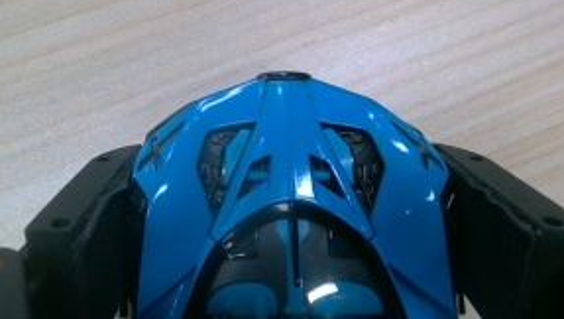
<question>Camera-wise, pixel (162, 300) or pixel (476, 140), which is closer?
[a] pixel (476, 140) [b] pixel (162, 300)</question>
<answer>b</answer>
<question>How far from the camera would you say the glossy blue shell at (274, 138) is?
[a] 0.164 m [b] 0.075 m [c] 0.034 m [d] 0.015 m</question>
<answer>b</answer>
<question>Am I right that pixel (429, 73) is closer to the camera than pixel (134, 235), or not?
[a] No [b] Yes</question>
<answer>a</answer>
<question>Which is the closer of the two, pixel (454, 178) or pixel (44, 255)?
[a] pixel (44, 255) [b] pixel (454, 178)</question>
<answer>a</answer>
